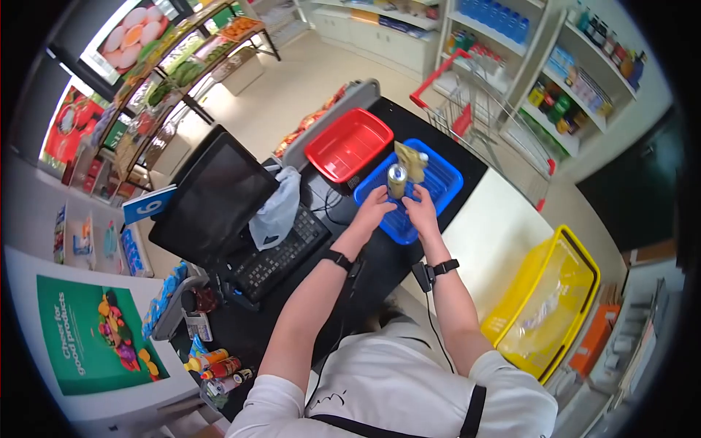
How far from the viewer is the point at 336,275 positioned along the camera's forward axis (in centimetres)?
43.7

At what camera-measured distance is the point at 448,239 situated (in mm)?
653

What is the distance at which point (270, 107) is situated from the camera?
5.838ft

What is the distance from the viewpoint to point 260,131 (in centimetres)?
185.0

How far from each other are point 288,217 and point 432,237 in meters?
0.473

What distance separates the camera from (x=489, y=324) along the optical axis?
1.719 ft

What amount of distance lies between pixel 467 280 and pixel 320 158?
26.98 inches

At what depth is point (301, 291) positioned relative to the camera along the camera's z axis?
1.302ft

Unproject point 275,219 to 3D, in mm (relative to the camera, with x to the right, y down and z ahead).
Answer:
(-256, 10, 758)

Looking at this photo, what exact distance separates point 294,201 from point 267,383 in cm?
58.4

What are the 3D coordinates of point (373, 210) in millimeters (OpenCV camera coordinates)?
(54, -15, 495)

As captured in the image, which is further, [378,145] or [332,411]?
[378,145]

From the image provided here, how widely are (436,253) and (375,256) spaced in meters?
0.300

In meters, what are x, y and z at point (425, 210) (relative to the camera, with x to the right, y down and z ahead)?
(0.186, -0.016, 0.526)

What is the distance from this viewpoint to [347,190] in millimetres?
868

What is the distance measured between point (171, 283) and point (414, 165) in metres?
0.950

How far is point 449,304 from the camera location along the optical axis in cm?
40.5

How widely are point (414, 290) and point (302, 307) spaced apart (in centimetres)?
40.9

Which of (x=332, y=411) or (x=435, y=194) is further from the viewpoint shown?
(x=435, y=194)

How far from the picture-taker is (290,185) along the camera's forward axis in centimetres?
75.0
